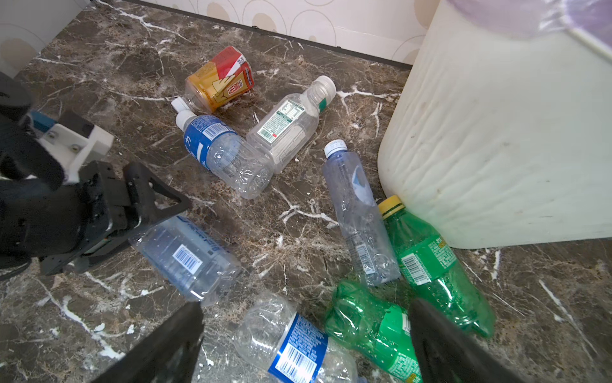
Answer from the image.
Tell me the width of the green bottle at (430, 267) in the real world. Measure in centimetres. 5.7
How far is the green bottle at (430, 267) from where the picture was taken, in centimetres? 23.2
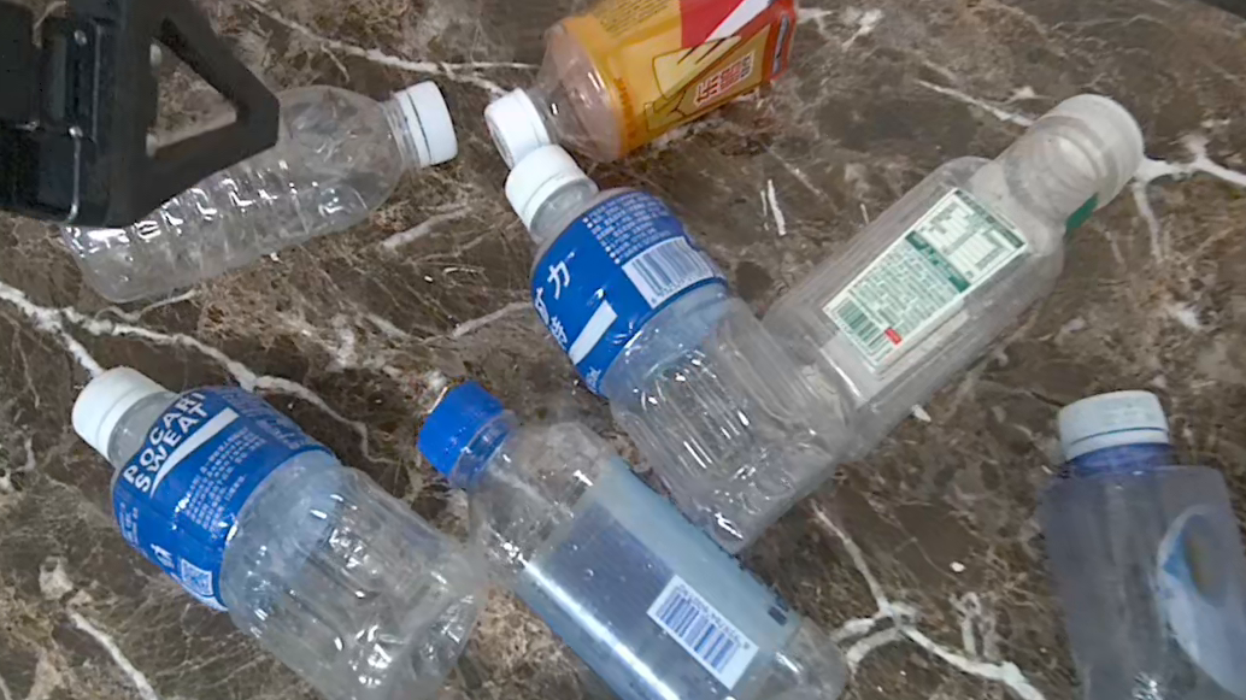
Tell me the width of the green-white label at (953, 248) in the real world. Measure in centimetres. 2.9
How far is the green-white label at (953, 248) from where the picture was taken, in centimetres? 28.0
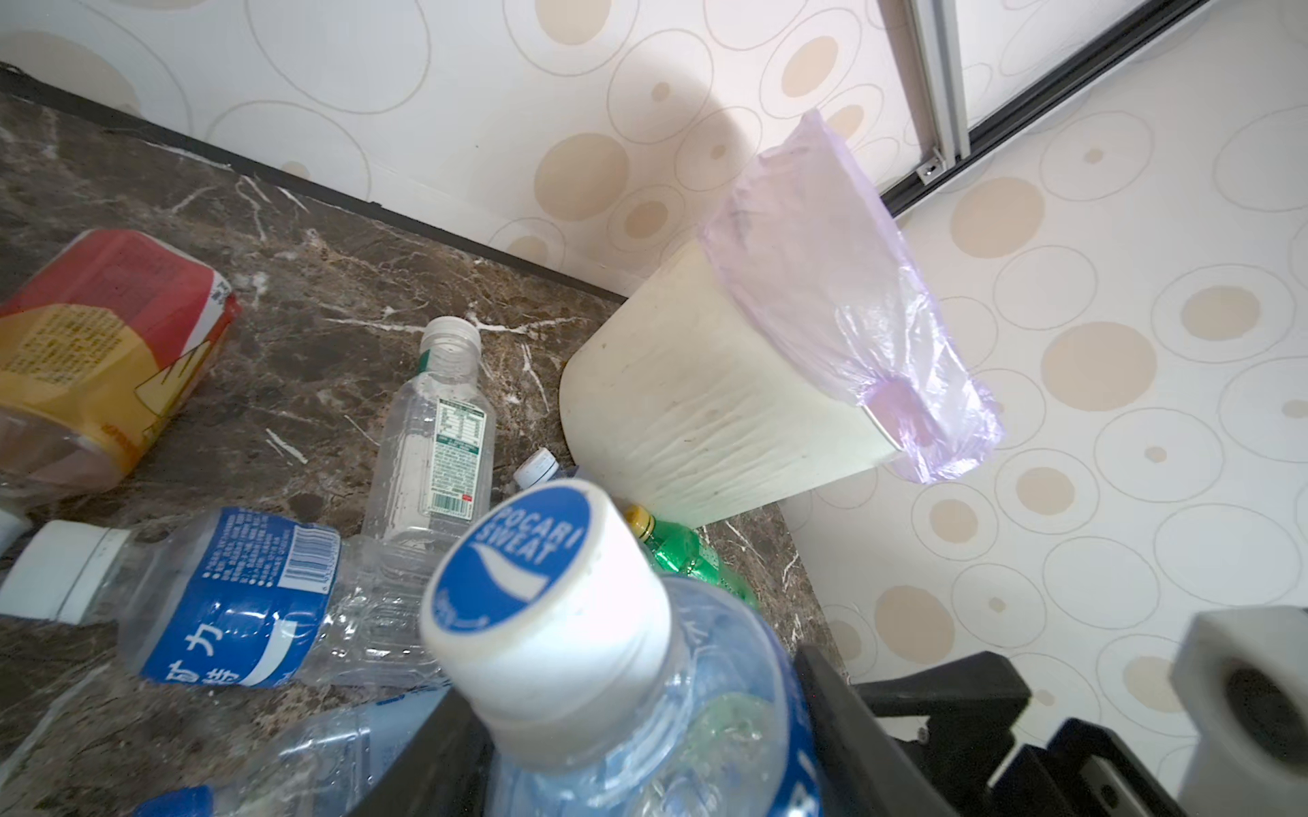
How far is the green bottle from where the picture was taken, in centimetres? 40.7
